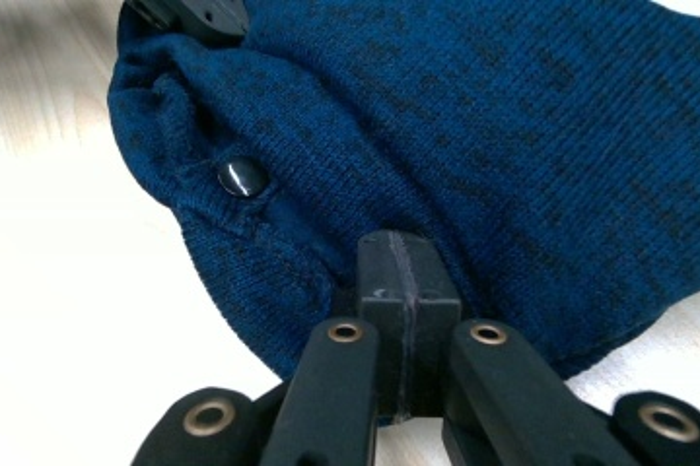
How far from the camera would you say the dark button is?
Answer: Maybe 3.9 inches.
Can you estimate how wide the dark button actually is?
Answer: 0.4 inches or so.
